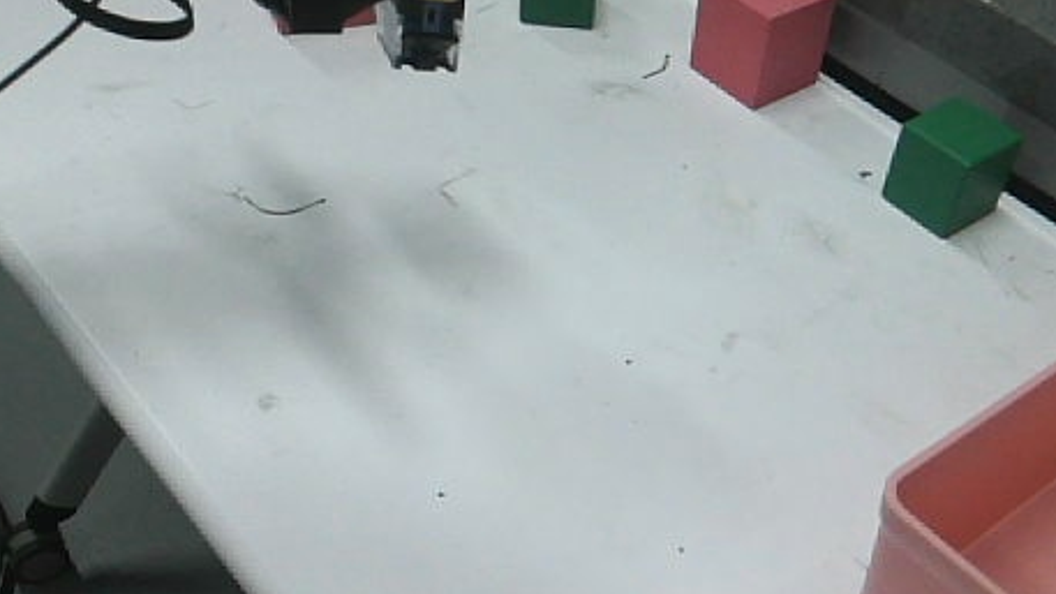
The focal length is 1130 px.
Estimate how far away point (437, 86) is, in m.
0.693
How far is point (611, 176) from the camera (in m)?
0.657
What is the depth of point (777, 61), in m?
0.694
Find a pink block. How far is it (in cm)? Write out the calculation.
Location: (763, 15)
Edges: (699, 16), (825, 43)
Apparent span = √((825 - 699)² + (43 - 16)²) = 129 px
True span ≈ 8.0 cm
Depth = focal length × true span / apparent span = 1130 × 8.0 / 129 = 70.1 cm
